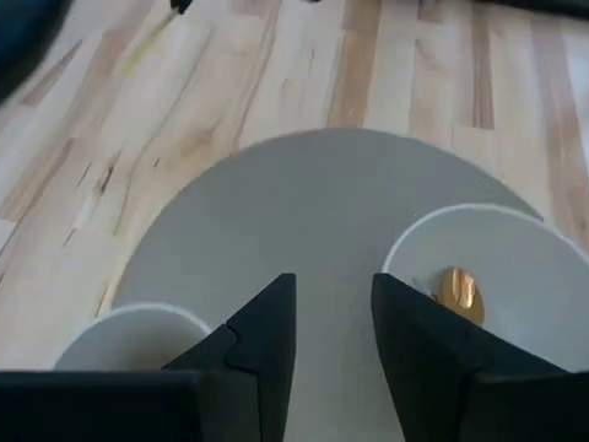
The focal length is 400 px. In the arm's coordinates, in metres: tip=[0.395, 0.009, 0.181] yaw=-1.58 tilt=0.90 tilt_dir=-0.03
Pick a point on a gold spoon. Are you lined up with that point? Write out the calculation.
Gold spoon: at (459, 292)
Spot straight below the gripper: (313, 398)
Gap right in the picture: about 0.105 m
Gap up in the picture: about 0.066 m
Picture right, in the arm's axes = (cos(yaw), sin(yaw)) = (cos(-1.58), sin(-1.58)) = (-0.009, -1.000)
Picture up, in the arm's axes = (-sin(yaw), cos(yaw)) = (1.000, -0.009)
Move = gap right * picture right + gap up * picture up = 0.105 * (-0.009, -1.000) + 0.066 * (1.000, -0.009) = (0.065, -0.106) m
New position = tip + move = (0.395, 0.009) + (0.065, -0.106) = (0.460, -0.097) m
Distance to move = sqrt(0.065^2 + (-0.106)^2) = 0.124 m
Lined up (within 0.02 m)? 0.124 >= 0.02, so no
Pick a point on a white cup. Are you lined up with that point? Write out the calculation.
White cup: at (133, 332)
Spot straight below the gripper: (313, 398)
Gap right in the picture: about -0.090 m
Gap up in the picture: about 0.015 m
Picture right, in the arm's axes = (cos(yaw), sin(yaw)) = (cos(-1.58), sin(-1.58)) = (-0.009, -1.000)
Picture up, in the arm's axes = (-sin(yaw), cos(yaw)) = (1.000, -0.009)
Move = gap right * picture right + gap up * picture up = -0.090 * (-0.009, -1.000) + 0.015 * (1.000, -0.009) = (0.016, 0.090) m
New position = tip + move = (0.395, 0.009) + (0.016, 0.090) = (0.411, 0.099) m
Distance to move = sqrt(0.016^2 + 0.090^2) = 0.091 m
Lined up (within 0.02 m)? 0.091 >= 0.02, so no
